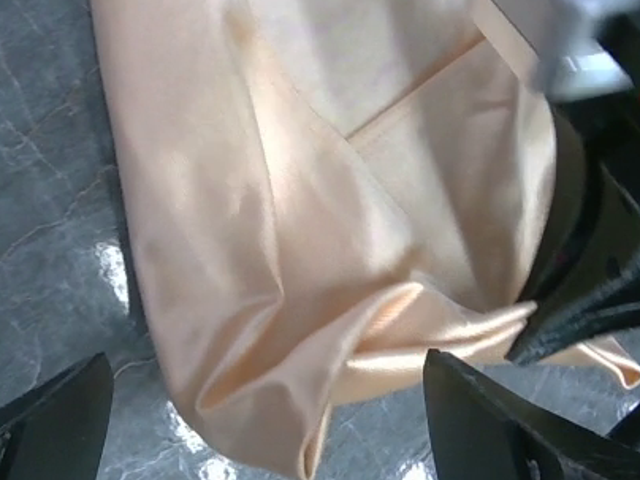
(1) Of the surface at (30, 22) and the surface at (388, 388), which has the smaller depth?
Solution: the surface at (30, 22)
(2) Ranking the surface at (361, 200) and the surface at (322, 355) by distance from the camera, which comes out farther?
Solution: the surface at (361, 200)
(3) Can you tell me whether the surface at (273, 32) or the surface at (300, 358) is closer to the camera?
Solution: the surface at (300, 358)
